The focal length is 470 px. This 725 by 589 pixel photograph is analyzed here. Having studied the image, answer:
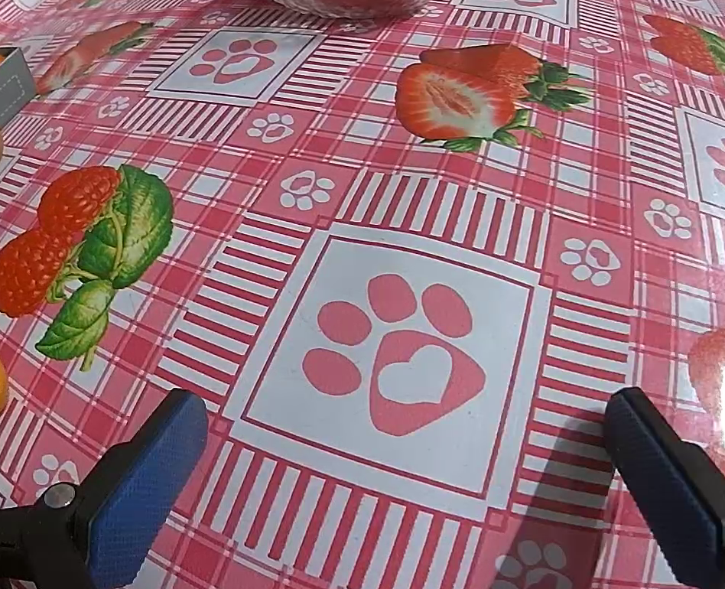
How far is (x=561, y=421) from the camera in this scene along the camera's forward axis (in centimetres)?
11.0

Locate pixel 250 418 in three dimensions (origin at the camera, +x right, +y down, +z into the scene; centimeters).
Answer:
(-3.0, 3.3, 11.8)

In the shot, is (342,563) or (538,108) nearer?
(342,563)

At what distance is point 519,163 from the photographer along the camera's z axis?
0.521ft

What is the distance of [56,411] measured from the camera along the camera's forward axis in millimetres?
122

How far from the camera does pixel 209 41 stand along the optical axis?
0.757 feet

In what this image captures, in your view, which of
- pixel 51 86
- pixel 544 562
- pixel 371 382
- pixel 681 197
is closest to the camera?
pixel 544 562

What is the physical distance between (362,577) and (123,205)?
0.152 m

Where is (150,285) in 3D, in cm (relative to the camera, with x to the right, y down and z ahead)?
(-7.0, -0.2, 14.4)

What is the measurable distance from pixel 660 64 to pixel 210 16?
27.2cm

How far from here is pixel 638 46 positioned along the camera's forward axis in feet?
0.674

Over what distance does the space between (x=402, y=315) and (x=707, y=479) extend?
0.089m

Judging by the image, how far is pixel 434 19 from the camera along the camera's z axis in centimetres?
22.4

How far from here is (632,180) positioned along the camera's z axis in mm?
152

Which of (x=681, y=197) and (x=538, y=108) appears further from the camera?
(x=538, y=108)

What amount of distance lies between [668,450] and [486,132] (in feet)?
0.437

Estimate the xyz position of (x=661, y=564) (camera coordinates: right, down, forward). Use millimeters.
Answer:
(72, 70, 86)

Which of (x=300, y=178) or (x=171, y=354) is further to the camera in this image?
(x=300, y=178)

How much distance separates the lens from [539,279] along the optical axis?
0.133m

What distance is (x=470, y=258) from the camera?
0.139 m

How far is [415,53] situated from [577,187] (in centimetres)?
10.7

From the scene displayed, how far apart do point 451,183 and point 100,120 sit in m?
0.178

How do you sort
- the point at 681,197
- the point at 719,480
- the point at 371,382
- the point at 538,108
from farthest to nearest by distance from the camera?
the point at 538,108 → the point at 681,197 → the point at 371,382 → the point at 719,480
